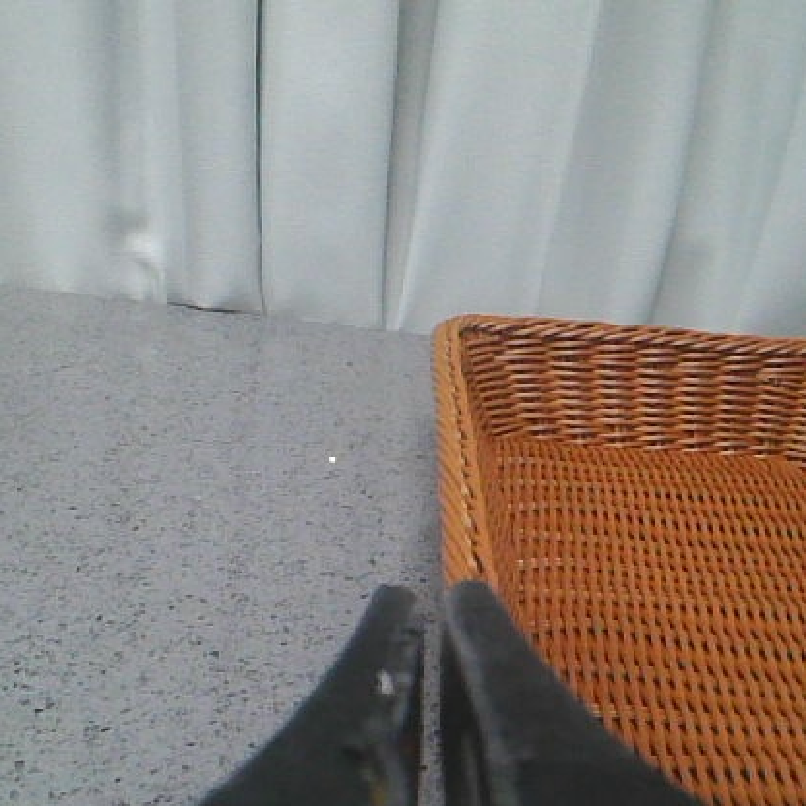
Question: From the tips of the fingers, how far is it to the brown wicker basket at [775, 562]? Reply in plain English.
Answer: Distance from the fingertips to the brown wicker basket: 33.3 centimetres.

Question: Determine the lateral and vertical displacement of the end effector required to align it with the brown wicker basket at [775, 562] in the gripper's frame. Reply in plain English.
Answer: Shift 15.2 centimetres to the right and 12.8 centimetres down.

